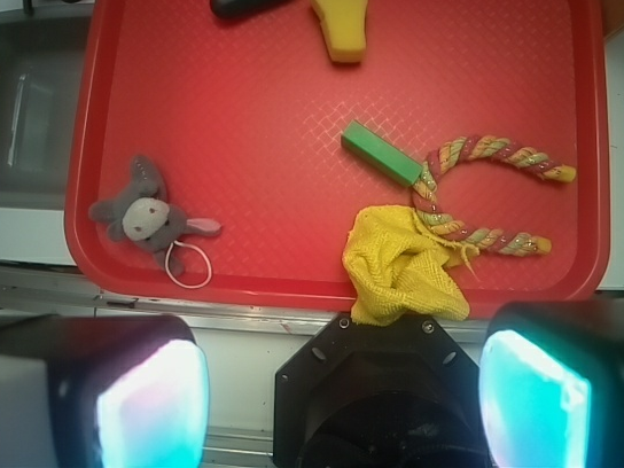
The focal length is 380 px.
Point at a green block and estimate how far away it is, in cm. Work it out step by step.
Position in the image: (381, 155)
Endpoints: (344, 129), (418, 179)
Span in the image = √((418 - 344)² + (179 - 129)²) = 89 px
True span ≈ 6.3 cm
Depth = focal length · true span / span in the image = 380 · 6.3 / 89 = 26.9 cm
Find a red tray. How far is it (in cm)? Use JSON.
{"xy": [271, 112], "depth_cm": 30.5}
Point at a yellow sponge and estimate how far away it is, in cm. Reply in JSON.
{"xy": [341, 23], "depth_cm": 27.9}
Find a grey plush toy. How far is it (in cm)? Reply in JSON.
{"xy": [145, 218], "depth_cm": 26.7}
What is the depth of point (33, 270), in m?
0.308
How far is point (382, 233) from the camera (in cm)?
25.8
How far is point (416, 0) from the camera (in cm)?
30.6
